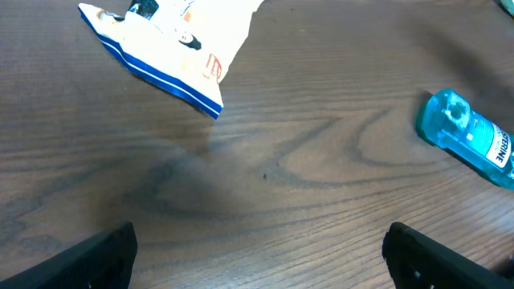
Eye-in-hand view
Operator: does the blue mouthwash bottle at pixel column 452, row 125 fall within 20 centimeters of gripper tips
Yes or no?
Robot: no
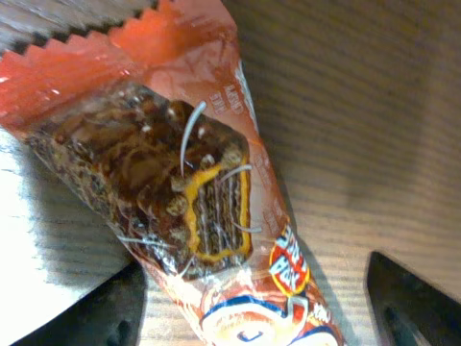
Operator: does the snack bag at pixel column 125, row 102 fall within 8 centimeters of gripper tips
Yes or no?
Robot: yes
